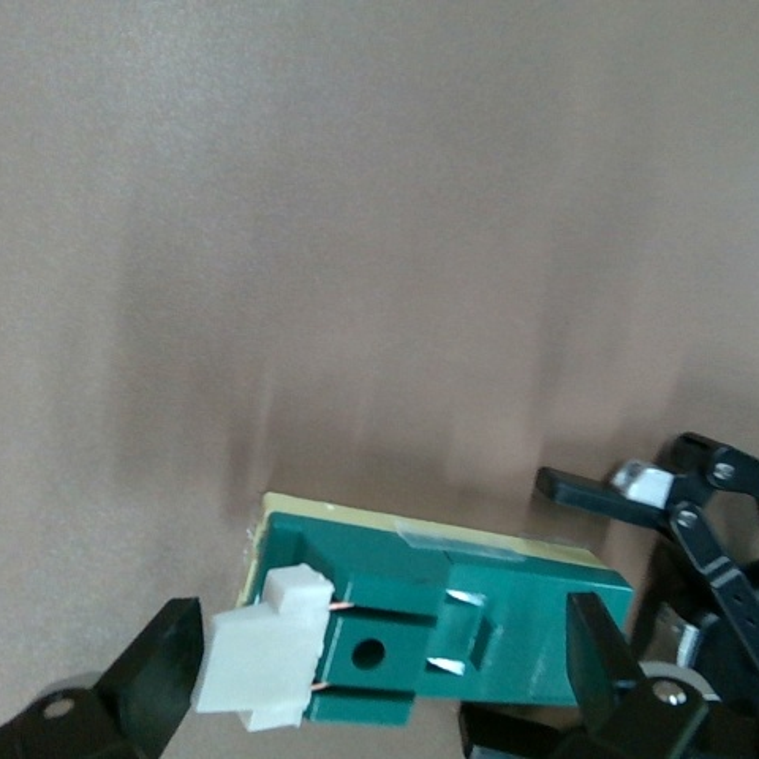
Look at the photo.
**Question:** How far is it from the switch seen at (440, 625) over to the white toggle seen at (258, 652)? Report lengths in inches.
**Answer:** Roughly 2.1 in in a straight line.

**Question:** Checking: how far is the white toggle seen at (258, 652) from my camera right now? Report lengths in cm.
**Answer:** Approximately 14.2 cm.

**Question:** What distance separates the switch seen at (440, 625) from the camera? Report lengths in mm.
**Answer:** 174 mm, roughly.

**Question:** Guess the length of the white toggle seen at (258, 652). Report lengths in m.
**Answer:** That's around 0.040 m.

